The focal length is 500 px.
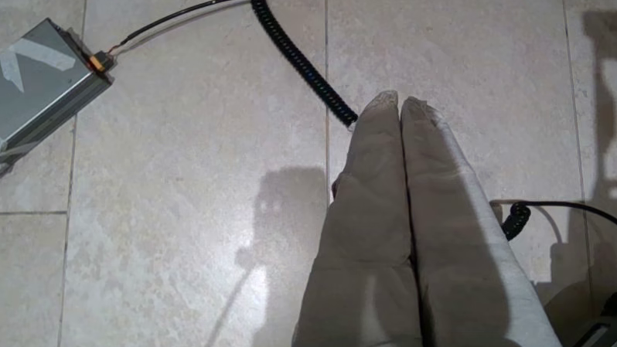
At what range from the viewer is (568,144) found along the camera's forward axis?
0.64m

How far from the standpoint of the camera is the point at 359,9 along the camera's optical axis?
682 millimetres

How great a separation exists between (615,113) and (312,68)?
0.41m

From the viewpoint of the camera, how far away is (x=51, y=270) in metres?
0.68

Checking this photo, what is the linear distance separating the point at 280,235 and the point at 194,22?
31.0 cm

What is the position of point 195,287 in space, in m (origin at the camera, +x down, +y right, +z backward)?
(0.141, -0.140, -0.659)

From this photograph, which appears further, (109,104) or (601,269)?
(109,104)

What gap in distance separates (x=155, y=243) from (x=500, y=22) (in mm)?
542

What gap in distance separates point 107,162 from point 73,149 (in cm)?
4.9

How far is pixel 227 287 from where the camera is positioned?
0.66m

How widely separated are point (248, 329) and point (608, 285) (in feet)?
1.49

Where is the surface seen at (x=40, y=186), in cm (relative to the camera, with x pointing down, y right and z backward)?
(1.6, -34.4, -68.9)

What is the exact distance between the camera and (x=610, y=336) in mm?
402

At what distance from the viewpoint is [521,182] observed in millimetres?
639

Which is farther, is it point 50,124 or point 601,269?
point 50,124

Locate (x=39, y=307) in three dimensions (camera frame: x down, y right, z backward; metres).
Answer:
(0.166, -0.335, -0.674)

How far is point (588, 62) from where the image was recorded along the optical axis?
651 millimetres

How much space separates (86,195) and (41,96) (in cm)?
13.5

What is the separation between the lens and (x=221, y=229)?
26.15 inches

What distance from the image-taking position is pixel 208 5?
2.272 feet
